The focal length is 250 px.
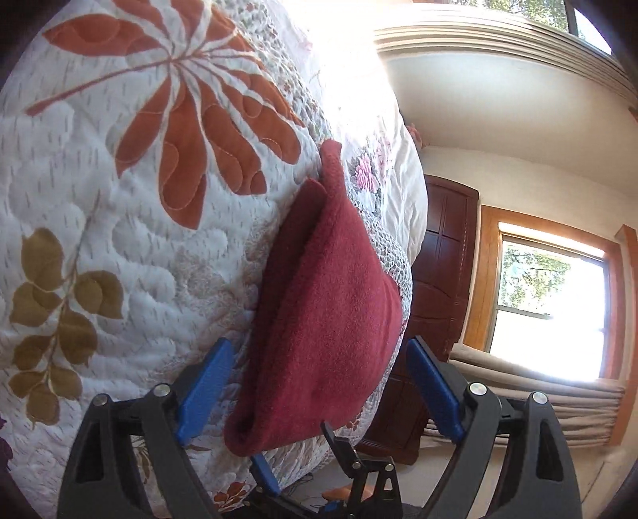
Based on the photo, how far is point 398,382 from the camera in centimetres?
115.2

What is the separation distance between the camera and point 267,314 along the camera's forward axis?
0.177m

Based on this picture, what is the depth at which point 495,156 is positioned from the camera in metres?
1.497

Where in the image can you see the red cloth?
(319,319)

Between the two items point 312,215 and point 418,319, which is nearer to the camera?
point 312,215

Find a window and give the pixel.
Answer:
(554,311)

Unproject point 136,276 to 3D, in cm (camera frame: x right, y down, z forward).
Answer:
(-8.0, 0.2, 8.5)

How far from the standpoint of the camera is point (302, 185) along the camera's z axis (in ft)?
0.579

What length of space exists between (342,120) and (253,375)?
684 mm

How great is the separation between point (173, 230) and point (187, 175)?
2.6 cm

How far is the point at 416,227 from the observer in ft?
3.746

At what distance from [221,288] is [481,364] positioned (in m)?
1.307

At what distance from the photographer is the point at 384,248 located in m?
0.565

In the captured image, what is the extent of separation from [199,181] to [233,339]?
0.110 metres

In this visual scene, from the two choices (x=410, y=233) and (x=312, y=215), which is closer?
(x=312, y=215)

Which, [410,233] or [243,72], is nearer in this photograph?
[243,72]

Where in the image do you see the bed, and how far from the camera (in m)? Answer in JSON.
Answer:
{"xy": [119, 248], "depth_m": 0.074}

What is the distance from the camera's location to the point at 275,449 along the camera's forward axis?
0.664ft

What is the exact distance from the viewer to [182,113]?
75 millimetres

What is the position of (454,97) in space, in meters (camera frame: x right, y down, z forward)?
(0.972, -1.249, 1.217)
